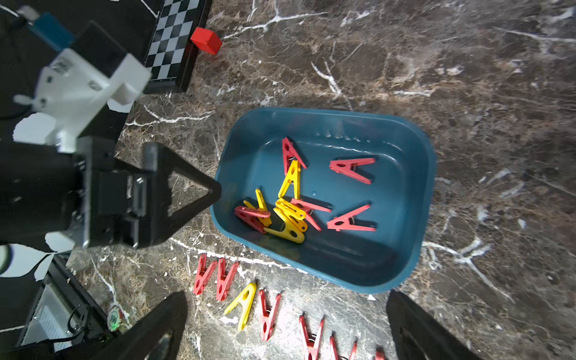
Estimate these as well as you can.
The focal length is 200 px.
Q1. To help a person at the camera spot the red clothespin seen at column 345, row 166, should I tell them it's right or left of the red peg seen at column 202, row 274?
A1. right

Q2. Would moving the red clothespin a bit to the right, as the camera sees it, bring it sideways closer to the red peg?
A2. no

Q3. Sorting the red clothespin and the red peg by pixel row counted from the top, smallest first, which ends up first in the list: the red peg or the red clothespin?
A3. the red clothespin

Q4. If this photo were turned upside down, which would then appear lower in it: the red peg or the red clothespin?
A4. the red clothespin

